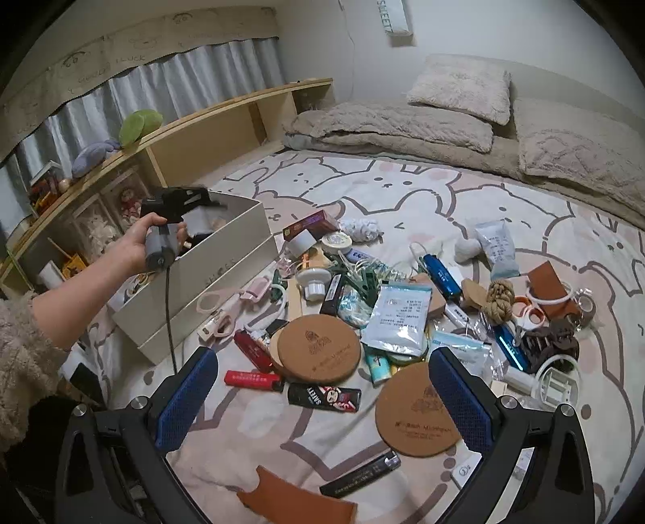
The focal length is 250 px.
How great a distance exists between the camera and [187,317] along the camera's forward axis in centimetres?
35.0

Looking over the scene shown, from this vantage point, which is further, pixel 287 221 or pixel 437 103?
pixel 437 103

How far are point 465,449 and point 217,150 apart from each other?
131.8cm

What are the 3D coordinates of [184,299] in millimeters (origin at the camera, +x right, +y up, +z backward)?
(-215, -34, -339)

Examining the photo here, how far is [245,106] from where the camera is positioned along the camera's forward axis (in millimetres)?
1020

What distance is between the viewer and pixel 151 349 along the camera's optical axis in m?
0.304

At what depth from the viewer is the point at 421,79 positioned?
67.3 centimetres

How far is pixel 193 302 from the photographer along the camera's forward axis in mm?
351

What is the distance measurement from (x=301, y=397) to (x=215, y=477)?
5.57 inches

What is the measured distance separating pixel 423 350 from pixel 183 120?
930 mm

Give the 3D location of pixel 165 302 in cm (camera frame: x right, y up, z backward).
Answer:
(-23.4, -3.6, -31.2)

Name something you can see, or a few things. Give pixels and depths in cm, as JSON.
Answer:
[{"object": "wooden shelf", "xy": [202, 141], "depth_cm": 93.1}, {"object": "white pouch", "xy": [399, 319], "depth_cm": 27.6}, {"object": "black lighter", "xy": [325, 397], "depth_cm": 24.2}, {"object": "white box", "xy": [226, 250], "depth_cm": 37.8}, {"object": "blue tube", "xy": [442, 274], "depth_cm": 31.6}, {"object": "red lighter", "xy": [252, 379], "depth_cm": 27.6}]

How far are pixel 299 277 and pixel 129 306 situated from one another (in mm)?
253

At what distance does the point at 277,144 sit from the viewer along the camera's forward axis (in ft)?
3.565

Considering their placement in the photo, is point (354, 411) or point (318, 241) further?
point (318, 241)

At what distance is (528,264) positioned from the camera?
32.1cm

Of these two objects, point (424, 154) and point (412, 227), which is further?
point (424, 154)

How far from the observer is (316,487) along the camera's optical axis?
0.175 metres
